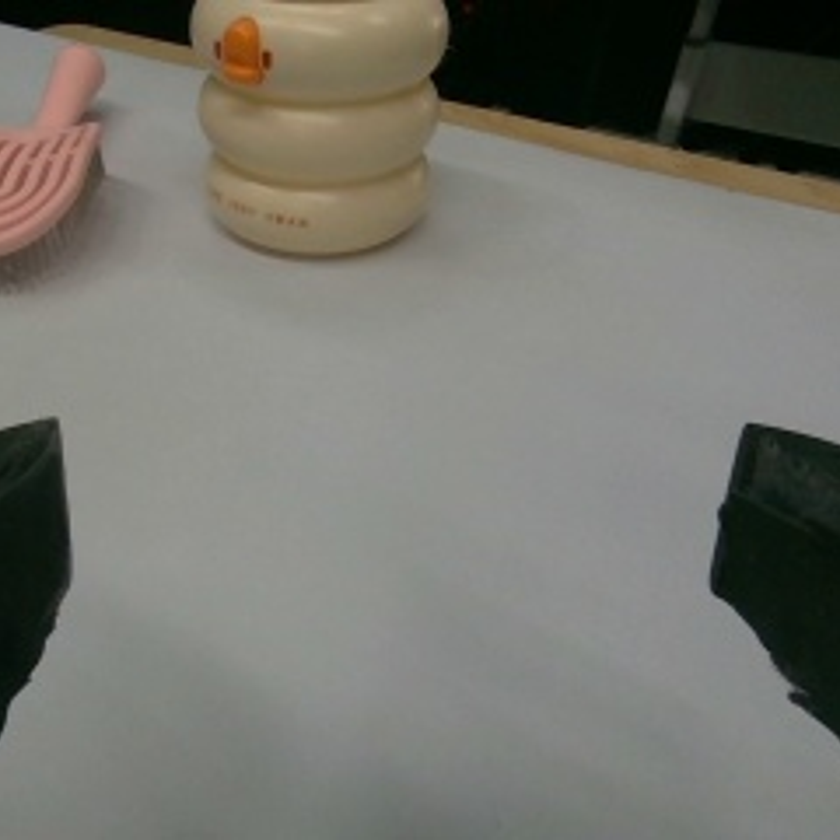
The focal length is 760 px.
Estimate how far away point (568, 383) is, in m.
0.263
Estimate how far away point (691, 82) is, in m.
1.513
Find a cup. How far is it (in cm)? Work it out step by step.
Pixel: (320, 120)
Endpoints: (204, 129), (435, 129)
Span in pixels = 435 - 204 = 231 px
Actual span ≈ 9.3 cm
Distance from the camera = focal length * actual span / span in pixels = 760 * 9.3 / 231 = 30.6 cm
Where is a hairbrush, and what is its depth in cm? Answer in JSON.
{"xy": [8, 180], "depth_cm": 31.2}
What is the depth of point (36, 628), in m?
0.079
